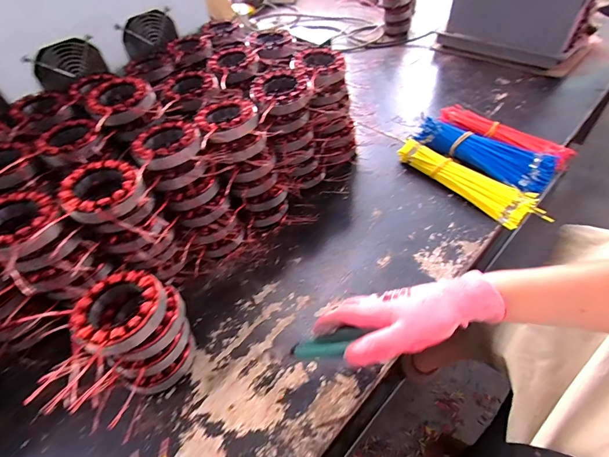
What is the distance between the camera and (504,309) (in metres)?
0.30

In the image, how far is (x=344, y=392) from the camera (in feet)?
1.25

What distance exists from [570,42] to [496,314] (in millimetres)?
827

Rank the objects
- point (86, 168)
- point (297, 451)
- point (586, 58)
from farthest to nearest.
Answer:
point (586, 58) → point (86, 168) → point (297, 451)

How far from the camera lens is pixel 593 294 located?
11.54 inches

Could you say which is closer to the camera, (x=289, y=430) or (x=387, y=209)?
(x=289, y=430)

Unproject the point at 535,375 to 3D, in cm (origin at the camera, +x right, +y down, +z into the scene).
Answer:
(31.1, 19.9, 45.8)

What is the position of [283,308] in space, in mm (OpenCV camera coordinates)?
(-28, 110, 467)

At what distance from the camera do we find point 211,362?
42.2 cm

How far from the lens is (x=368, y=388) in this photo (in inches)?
15.09

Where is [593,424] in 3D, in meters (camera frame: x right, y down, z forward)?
(0.346, 0.234, 0.406)

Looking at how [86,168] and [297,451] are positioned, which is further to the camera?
[86,168]

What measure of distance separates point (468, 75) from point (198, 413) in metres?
0.92

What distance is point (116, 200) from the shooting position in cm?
38.0

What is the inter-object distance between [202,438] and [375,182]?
46.4cm

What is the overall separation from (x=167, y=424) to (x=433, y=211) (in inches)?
18.60

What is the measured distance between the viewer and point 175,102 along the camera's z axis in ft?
1.66

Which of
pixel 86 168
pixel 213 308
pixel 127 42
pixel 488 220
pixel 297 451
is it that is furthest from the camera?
pixel 127 42

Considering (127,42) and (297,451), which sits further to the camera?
(127,42)

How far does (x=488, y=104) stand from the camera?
2.480 ft

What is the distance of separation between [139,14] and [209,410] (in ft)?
2.24

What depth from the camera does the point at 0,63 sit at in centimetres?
51.8

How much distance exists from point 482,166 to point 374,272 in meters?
0.29
